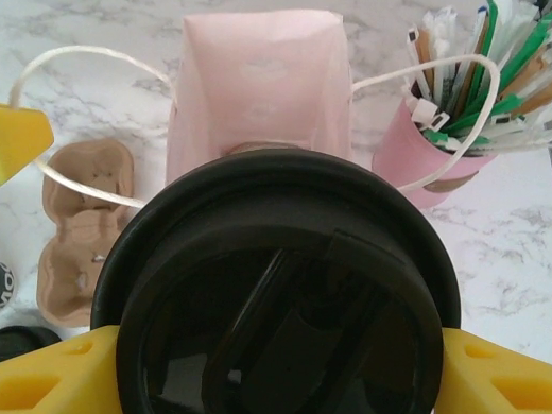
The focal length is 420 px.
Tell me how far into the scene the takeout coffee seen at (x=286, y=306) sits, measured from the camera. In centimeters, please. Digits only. 8.3
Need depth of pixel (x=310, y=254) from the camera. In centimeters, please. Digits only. 7.7
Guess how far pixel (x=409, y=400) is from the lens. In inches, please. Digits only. 3.5
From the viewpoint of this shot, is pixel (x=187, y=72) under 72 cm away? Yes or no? Yes
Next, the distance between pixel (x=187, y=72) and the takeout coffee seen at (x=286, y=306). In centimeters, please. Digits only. 25.1
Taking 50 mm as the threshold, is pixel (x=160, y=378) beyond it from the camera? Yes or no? Yes
